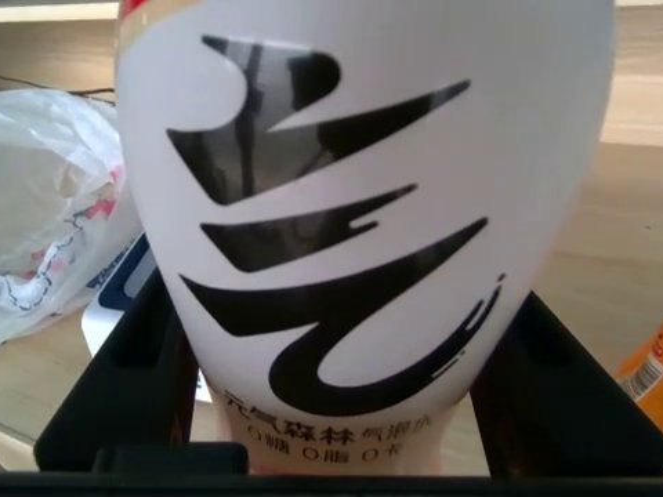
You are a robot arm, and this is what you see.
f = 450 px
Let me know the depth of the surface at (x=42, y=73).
0.736 metres.
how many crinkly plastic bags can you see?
there's one plastic bag.
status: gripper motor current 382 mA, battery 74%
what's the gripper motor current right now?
the gripper motor current is 382 mA.
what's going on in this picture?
a white drink container with big black lettering is up close between dark gripper fingers, with a plastic bag and an orange item on a wooden surface around it.
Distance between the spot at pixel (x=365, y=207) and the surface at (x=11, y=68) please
0.946 metres.
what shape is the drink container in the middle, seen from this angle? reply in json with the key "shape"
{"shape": "rounded and tapering towards the bottom"}
